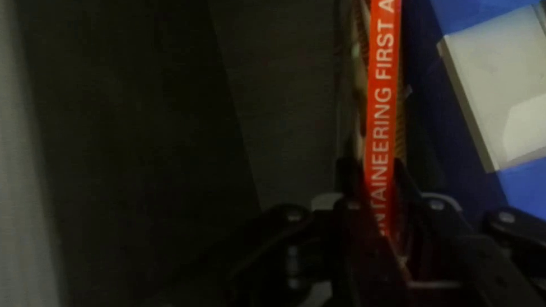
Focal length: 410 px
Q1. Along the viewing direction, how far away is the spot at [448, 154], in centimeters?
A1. 27.3 cm

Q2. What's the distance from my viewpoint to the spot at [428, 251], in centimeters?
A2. 11.5 cm

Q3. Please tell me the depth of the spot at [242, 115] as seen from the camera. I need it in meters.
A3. 0.451 m

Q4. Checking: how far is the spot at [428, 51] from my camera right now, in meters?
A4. 0.251 m

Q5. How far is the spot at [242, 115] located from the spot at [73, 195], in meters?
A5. 0.340 m

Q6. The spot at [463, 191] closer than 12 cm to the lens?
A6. no

